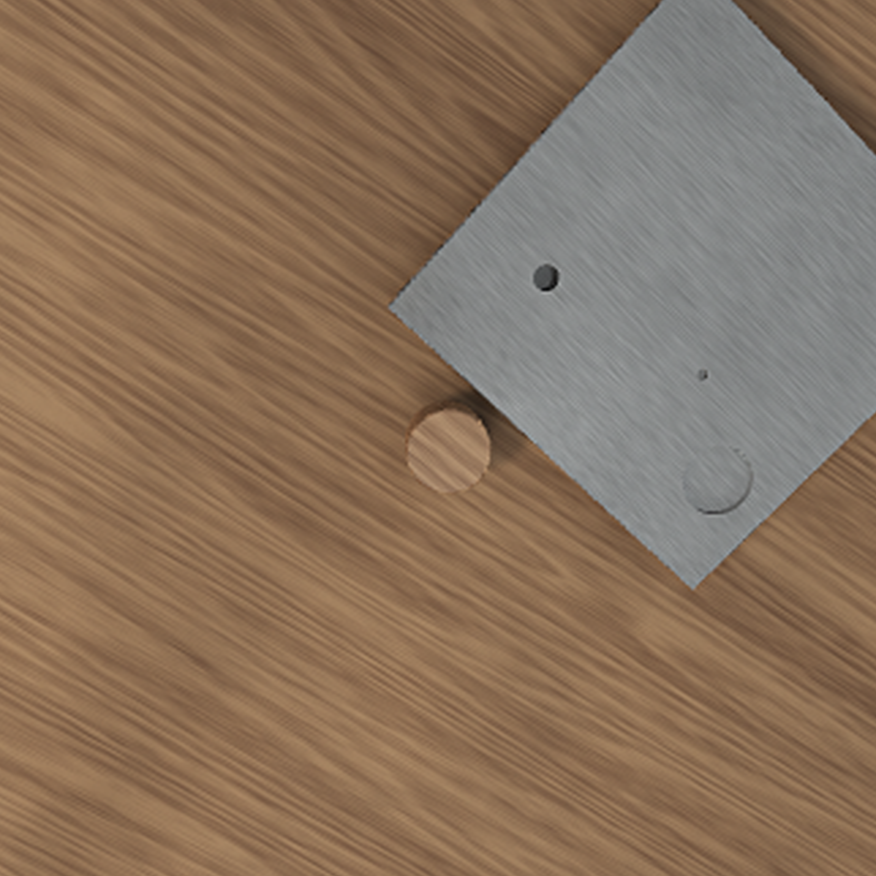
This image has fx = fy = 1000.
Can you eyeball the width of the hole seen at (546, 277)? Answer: 1.0 cm
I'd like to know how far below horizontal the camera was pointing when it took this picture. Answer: 79°
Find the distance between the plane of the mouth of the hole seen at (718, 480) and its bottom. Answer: 0.5 cm
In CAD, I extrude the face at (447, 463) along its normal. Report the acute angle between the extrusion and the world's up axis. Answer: 0°
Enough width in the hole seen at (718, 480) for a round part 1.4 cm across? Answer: yes
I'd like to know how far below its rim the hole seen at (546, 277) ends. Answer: 1.6 cm
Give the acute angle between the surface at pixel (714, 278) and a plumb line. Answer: 90°
